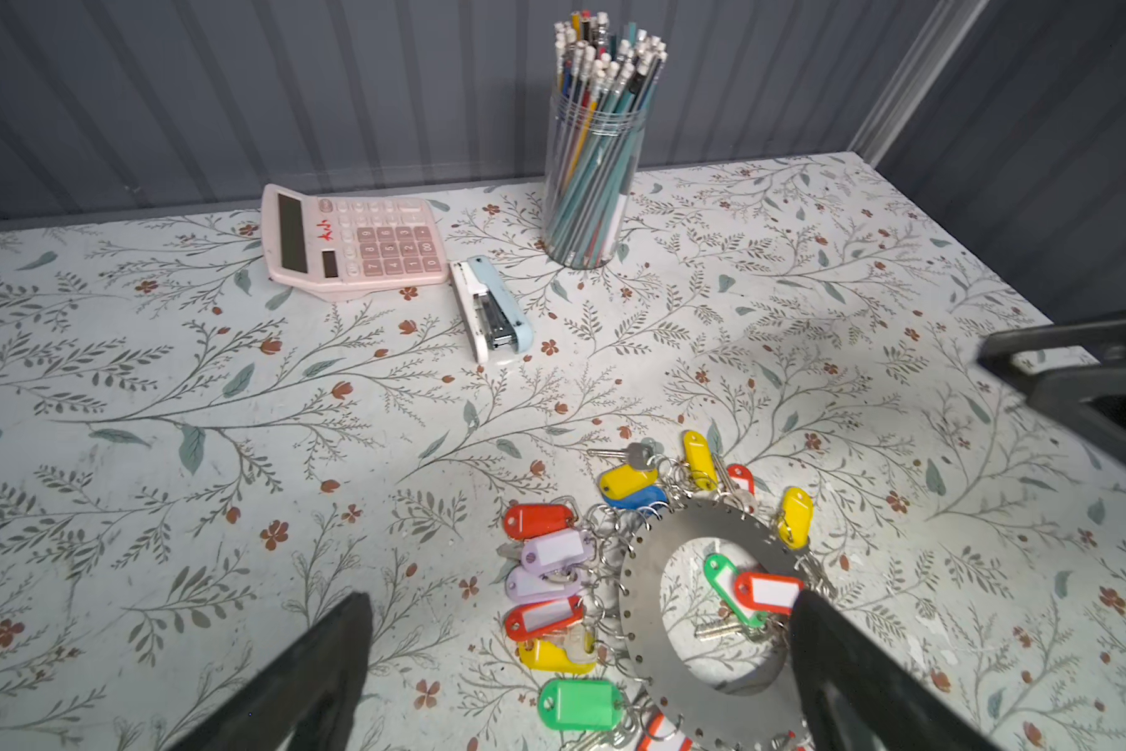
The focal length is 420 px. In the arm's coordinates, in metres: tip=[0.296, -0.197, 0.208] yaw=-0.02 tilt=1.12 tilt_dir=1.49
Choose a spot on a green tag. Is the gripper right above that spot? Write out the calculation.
Green tag: pixel (575, 705)
Spot straight below the gripper: (532, 684)
Error right in the picture ~ 0.024 m
Error up in the picture ~ -0.011 m
Picture right, in the arm's axes = (cos(yaw), sin(yaw)) = (cos(-0.02), sin(-0.02)) = (1.000, -0.020)
Picture up, in the arm's axes = (-sin(yaw), cos(yaw)) = (0.020, 1.000)
Move = error right * picture right + error up * picture up = 0.024 * (1.000, -0.020) + (-0.011) * (0.020, 1.000) = (0.024, -0.011) m
Goal = tip + move = (0.296, -0.197) + (0.024, -0.011) = (0.320, -0.208) m
Length of the move = sqrt(0.024**2 + (-0.011)**2) = 0.026 m
Lined up (within 0.02 m)? 0.026 >= 0.02, so no
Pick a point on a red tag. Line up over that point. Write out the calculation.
Red tag: pixel (530, 520)
Spot straight below the gripper: (532, 684)
Error right in the picture ~ -0.007 m
Error up in the picture ~ 0.088 m
Picture right, in the arm's axes = (cos(yaw), sin(yaw)) = (cos(-0.02), sin(-0.02)) = (1.000, -0.020)
Picture up, in the arm's axes = (-sin(yaw), cos(yaw)) = (0.020, 1.000)
Move = error right * picture right + error up * picture up = -0.007 * (1.000, -0.020) + 0.088 * (0.020, 1.000) = (-0.005, 0.088) m
Goal = tip + move = (0.296, -0.197) + (-0.005, 0.088) = (0.291, -0.109) m
Length of the move = sqrt((-0.005)**2 + 0.088**2) = 0.088 m
Lined up to begin with (within 0.02 m)? 0.088 >= 0.02, so no
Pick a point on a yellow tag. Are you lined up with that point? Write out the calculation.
Yellow tag: pixel (792, 525)
Spot straight below the gripper: (532, 684)
Error right in the picture ~ 0.188 m
Error up in the picture ~ 0.090 m
Picture right, in the arm's axes = (cos(yaw), sin(yaw)) = (cos(-0.02), sin(-0.02)) = (1.000, -0.020)
Picture up, in the arm's axes = (-sin(yaw), cos(yaw)) = (0.020, 1.000)
Move = error right * picture right + error up * picture up = 0.188 * (1.000, -0.020) + 0.090 * (0.020, 1.000) = (0.190, 0.086) m
Goal = tip + move = (0.296, -0.197) + (0.190, 0.086) = (0.486, -0.111) m
Length of the move = sqrt(0.190**2 + 0.086**2) = 0.209 m
Lined up (within 0.02 m)? 0.209 >= 0.02, so no
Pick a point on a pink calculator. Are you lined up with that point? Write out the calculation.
Pink calculator: pixel (350, 246)
Spot straight below the gripper: (532, 684)
Error right in the picture ~ -0.184 m
Error up in the picture ~ 0.307 m
Picture right, in the arm's axes = (cos(yaw), sin(yaw)) = (cos(-0.02), sin(-0.02)) = (1.000, -0.020)
Picture up, in the arm's axes = (-sin(yaw), cos(yaw)) = (0.020, 1.000)
Move = error right * picture right + error up * picture up = -0.184 * (1.000, -0.020) + 0.307 * (0.020, 1.000) = (-0.178, 0.311) m
Goal = tip + move = (0.296, -0.197) + (-0.178, 0.311) = (0.118, 0.114) m
Length of the move = sqrt((-0.178)**2 + 0.311**2) = 0.358 m
Lined up (within 0.02 m)? 0.358 >= 0.02, so no
